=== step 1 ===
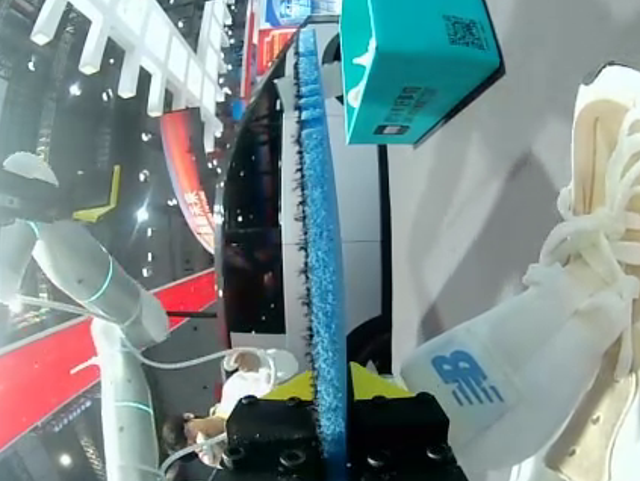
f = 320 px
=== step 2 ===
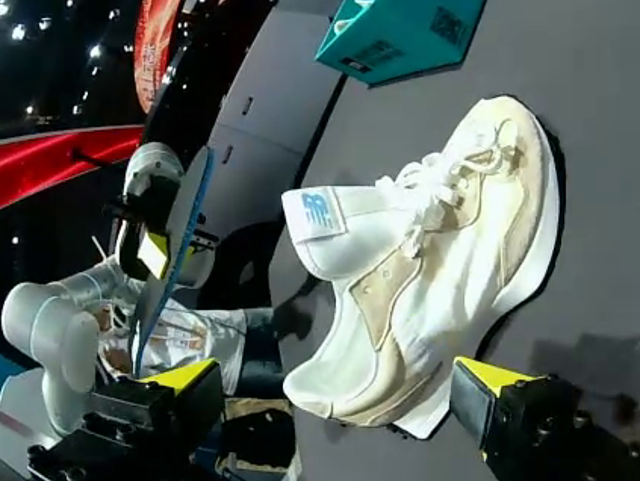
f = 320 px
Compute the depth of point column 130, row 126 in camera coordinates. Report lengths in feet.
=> 15.0ft
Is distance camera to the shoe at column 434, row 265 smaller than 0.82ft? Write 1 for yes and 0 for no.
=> 1
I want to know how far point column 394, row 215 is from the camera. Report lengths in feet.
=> 0.6ft
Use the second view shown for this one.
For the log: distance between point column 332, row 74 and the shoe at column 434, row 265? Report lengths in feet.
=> 8.8ft
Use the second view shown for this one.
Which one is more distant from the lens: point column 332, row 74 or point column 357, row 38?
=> point column 332, row 74
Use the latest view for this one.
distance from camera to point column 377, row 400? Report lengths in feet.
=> 0.6ft
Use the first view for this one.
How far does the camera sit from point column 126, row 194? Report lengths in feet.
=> 16.9ft
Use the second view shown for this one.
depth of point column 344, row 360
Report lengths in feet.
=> 0.8ft
